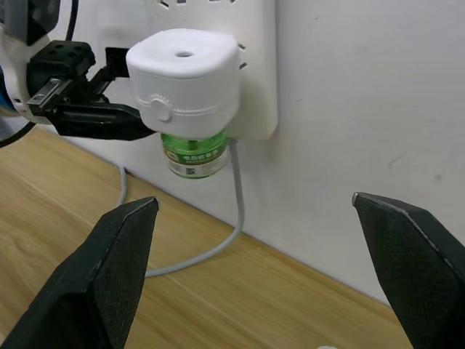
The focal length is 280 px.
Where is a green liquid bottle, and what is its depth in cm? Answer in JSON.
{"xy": [192, 159], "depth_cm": 20.2}
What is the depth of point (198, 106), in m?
0.17
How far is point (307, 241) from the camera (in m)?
0.32
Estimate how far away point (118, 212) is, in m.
0.08
